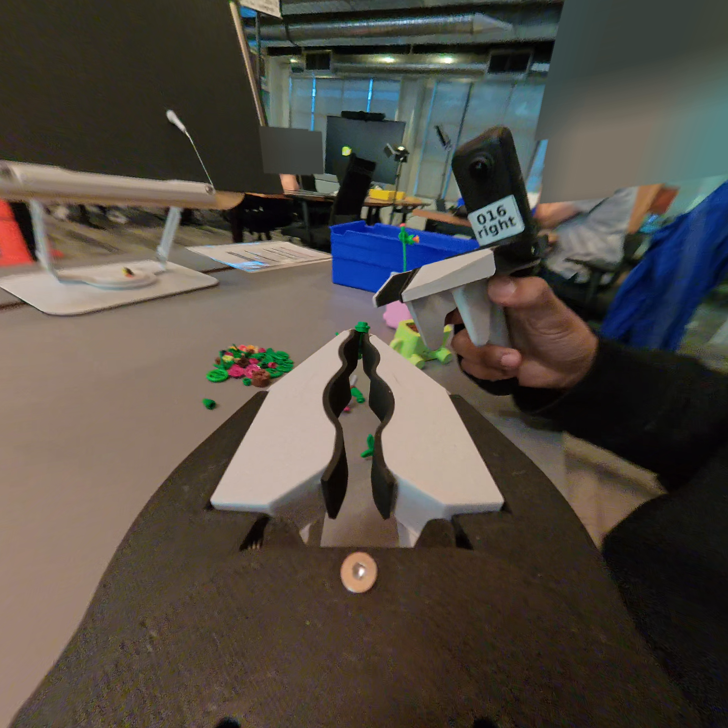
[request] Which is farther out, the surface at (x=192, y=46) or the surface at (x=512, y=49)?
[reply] surface at (x=512, y=49)
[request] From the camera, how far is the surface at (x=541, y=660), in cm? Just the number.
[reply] 4.1
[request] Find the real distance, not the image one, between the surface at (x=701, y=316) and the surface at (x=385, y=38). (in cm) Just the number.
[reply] 556.2
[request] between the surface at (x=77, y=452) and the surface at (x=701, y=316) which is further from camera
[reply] surface at (x=701, y=316)
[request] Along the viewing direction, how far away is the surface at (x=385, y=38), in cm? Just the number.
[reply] 442.6
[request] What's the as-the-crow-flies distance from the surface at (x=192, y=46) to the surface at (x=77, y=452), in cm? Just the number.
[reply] 51.5
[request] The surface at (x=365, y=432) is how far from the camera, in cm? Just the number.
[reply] 25.5
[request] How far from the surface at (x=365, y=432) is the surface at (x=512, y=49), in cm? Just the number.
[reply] 695.8
